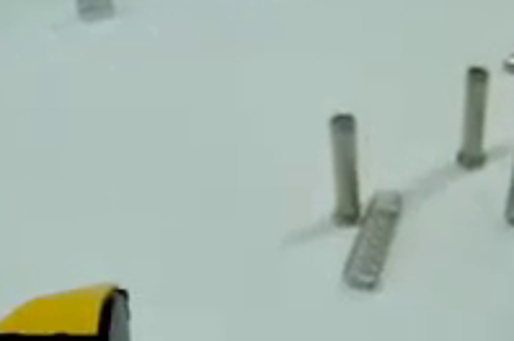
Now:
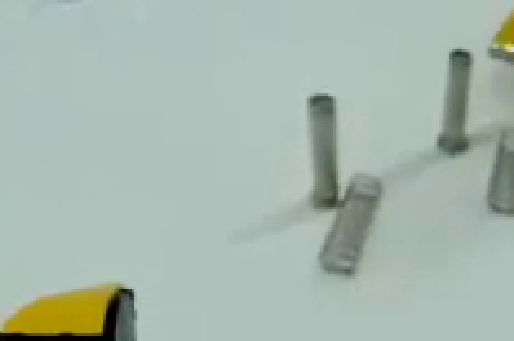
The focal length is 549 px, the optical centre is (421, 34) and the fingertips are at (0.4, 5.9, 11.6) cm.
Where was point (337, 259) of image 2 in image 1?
[359, 274]
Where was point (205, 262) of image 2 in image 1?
[228, 278]
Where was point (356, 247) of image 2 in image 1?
[378, 262]
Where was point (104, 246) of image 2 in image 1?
[125, 263]
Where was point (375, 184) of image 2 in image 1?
[396, 200]
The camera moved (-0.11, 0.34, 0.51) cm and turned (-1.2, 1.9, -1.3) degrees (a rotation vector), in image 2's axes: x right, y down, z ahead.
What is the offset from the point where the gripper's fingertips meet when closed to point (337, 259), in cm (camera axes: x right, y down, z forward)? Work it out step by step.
Same point in image 1: (359, 274)
Lens distortion: too large to triangulate
Depth ≈ 21.3 cm
Right of the camera ≈ -3.5 cm
Down from the camera ≈ 9.4 cm
Offset = (right, down, depth) - fingertips = (-3.5, 9.4, 21.3) - (0.4, 5.9, 11.6) = (-3.9, 3.5, 9.7) cm
Between the fingers? no
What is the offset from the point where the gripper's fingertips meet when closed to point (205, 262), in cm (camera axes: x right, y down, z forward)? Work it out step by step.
Same point in image 1: (228, 278)
Lens distortion: too large to triangulate
Depth ≈ 21.0 cm
Right of the camera ≈ -9.4 cm
Down from the camera ≈ 9.9 cm
Offset = (right, down, depth) - fingertips = (-9.4, 9.9, 21.0) - (0.4, 5.9, 11.6) = (-9.8, 4.0, 9.4) cm
Between the fingers? no
